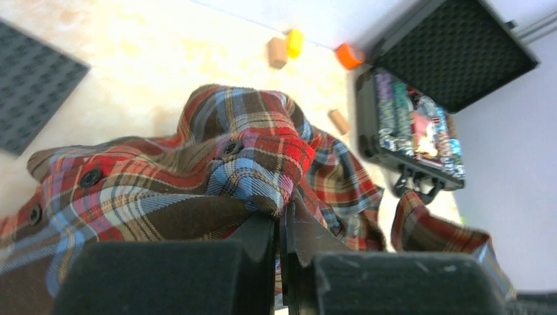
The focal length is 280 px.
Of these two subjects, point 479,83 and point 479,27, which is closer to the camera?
point 479,27

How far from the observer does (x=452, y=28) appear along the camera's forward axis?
55.1 cm

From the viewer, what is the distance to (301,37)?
0.559 metres

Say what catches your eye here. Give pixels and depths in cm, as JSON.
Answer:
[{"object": "grey baseplate", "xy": [33, 92], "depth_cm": 29.8}]

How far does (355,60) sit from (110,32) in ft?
1.552

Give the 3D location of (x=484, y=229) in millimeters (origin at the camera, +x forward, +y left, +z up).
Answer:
(757, -543, -194)

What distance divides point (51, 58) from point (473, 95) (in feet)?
2.782

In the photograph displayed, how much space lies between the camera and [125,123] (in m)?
0.350

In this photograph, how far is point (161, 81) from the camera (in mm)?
393

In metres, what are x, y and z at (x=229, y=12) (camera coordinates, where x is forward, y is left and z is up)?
(0.499, 0.095, 0.256)

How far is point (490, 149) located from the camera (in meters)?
0.750

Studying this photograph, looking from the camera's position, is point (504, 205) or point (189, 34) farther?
point (504, 205)

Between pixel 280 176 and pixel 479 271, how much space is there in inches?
3.59

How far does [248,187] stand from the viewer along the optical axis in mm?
113

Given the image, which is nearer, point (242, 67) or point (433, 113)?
point (242, 67)

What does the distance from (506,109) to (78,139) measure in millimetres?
910

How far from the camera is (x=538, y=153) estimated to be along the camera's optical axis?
0.672 metres

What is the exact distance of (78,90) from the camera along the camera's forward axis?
331 mm
